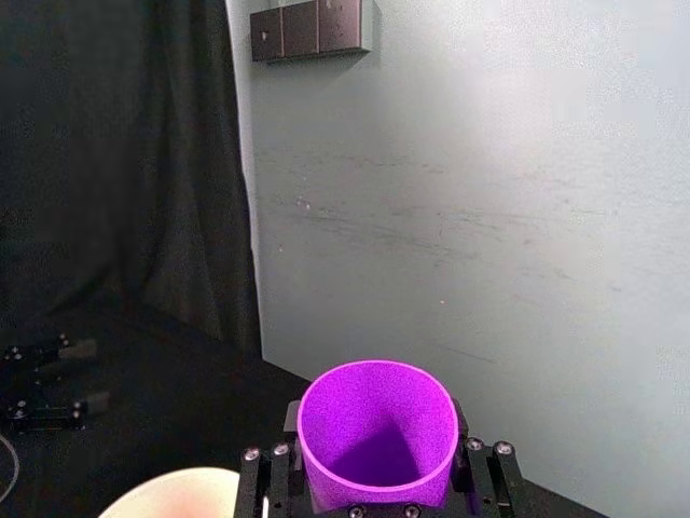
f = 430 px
Q1. Is the cup at column 376, row 436 less than 10 inches away from where the picture was taken? Answer yes or no.
A1. yes

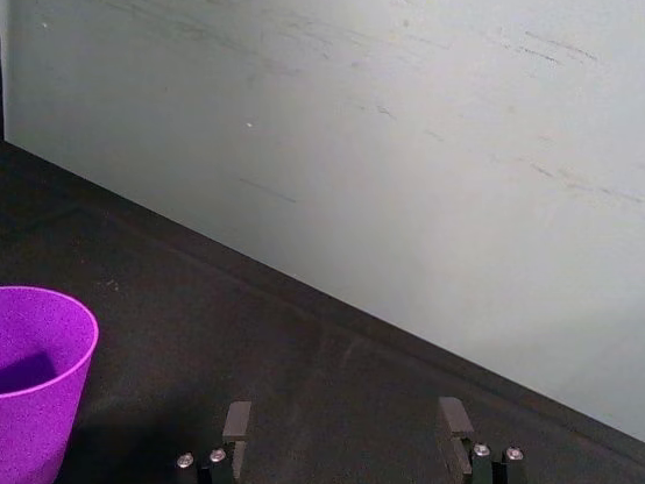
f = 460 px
Q2. Is the cup at column 11, row 398 less than 14 inches away from where the picture was taken? Answer yes or no.
A2. yes

